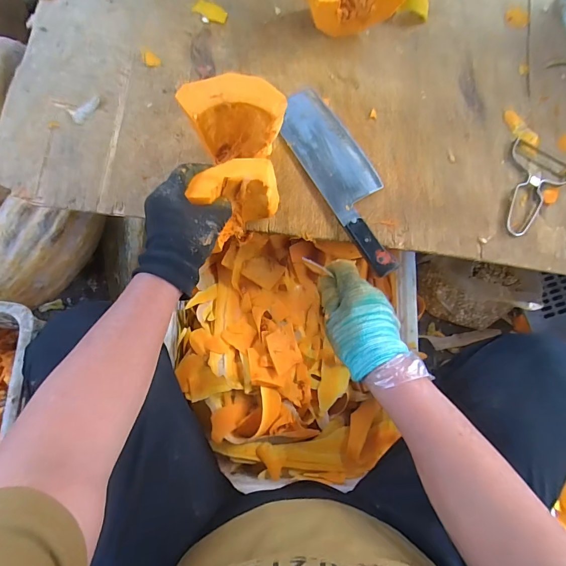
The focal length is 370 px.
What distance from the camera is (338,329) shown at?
363mm

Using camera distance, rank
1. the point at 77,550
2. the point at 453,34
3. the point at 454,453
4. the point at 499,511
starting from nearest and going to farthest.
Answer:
the point at 77,550 < the point at 499,511 < the point at 454,453 < the point at 453,34

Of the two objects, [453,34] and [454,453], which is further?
[453,34]

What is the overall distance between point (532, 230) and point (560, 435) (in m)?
0.264

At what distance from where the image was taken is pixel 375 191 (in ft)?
1.572

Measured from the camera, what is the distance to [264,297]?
563 millimetres

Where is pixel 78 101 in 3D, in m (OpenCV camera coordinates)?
(-0.264, -0.234, 0.478)

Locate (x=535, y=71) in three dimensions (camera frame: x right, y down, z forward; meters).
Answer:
(0.356, -0.298, 0.523)

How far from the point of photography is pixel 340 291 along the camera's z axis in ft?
1.236

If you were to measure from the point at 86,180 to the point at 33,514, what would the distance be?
1.274 ft

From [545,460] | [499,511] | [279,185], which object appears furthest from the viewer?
[279,185]

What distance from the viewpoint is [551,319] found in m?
0.802

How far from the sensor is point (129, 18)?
493 mm

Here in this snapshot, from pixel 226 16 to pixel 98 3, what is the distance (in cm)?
16.8

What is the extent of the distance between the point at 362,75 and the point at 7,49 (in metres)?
0.503

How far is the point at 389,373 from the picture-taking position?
339mm

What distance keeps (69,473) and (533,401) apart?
39.6 cm

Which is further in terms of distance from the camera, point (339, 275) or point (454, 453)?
point (339, 275)

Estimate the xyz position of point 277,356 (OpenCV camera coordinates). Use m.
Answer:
(-0.007, 0.104, 0.523)

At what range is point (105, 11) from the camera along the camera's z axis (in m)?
0.492

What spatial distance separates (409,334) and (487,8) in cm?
48.4

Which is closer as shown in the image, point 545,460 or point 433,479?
point 433,479

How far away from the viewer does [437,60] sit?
52.2 cm
